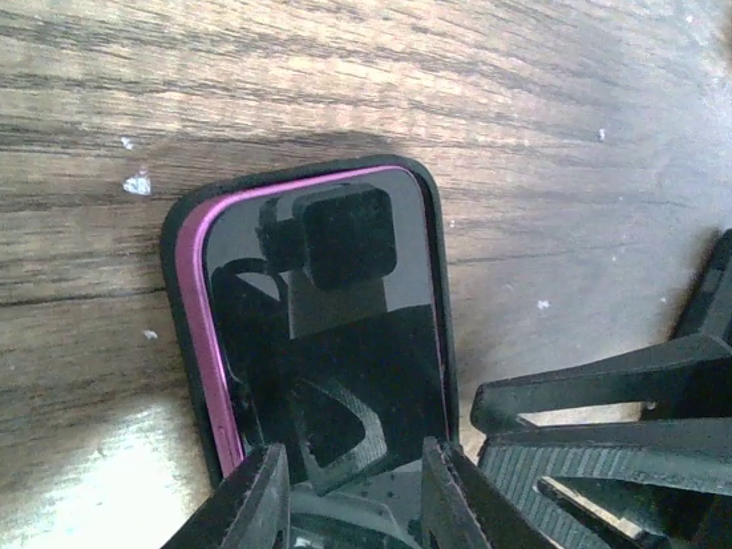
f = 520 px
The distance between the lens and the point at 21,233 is 8.9cm.
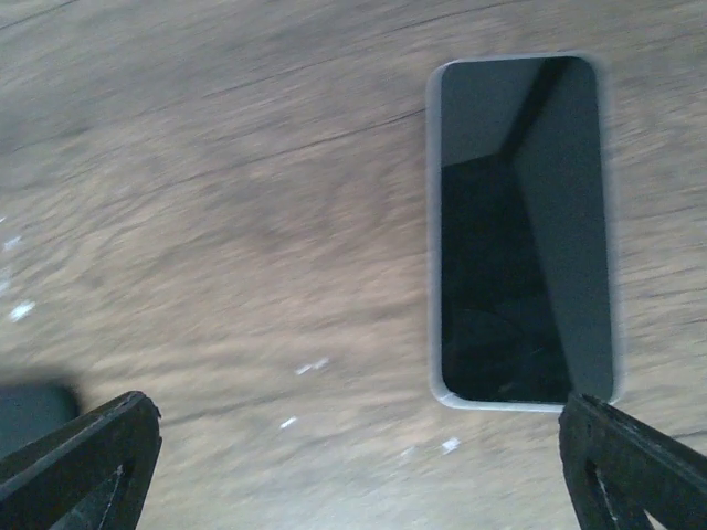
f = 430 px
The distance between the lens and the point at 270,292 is 19.9cm.
